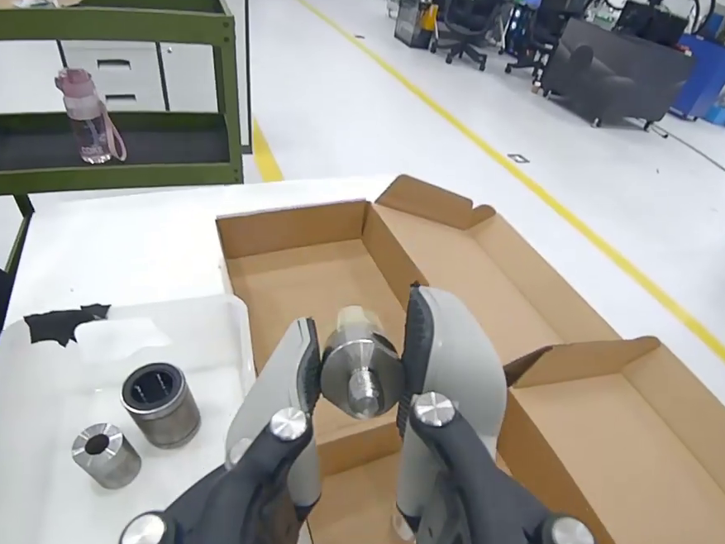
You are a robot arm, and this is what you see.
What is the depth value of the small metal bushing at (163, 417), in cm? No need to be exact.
Looking through the camera, the small metal bushing at (163, 417) is about 32 cm away.
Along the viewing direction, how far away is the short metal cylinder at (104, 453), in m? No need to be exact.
In camera coordinates, the short metal cylinder at (104, 453) has a depth of 0.30 m.
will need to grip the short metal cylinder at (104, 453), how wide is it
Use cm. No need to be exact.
Edge to edge, the short metal cylinder at (104, 453) spans 4 cm.
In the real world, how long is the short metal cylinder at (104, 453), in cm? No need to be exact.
From one end to the other, the short metal cylinder at (104, 453) is roughly 6 cm.
